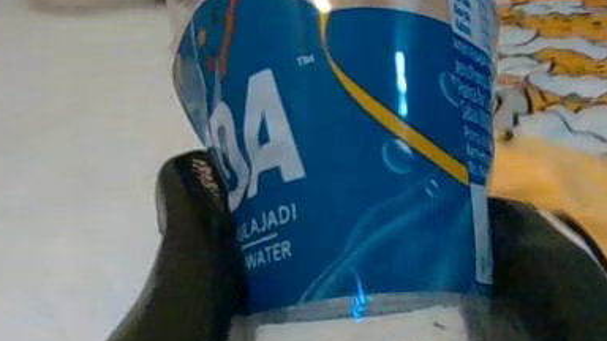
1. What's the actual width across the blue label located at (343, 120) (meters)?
0.037 meters
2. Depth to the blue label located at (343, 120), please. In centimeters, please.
7.9 centimeters
